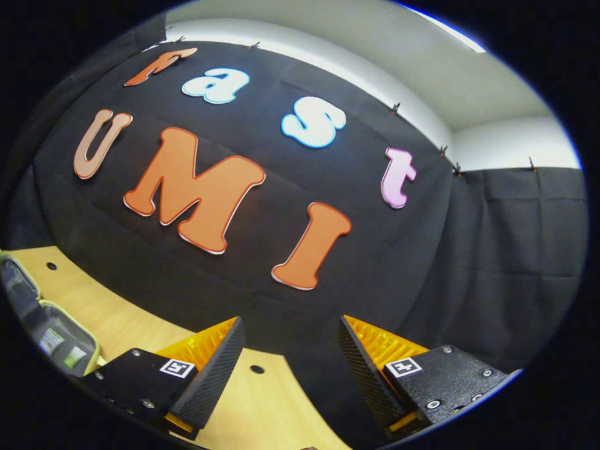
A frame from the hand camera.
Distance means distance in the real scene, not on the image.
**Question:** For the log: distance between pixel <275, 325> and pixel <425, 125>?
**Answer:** about 1.278m

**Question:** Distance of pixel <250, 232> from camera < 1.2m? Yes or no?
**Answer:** yes

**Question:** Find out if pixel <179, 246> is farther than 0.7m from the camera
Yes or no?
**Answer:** no

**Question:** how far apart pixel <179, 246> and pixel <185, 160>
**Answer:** about 0.280m

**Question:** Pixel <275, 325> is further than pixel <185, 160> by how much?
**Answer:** about 0.101m

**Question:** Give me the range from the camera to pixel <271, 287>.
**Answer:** about 0.571m

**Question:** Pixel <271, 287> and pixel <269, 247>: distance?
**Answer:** about 0.140m

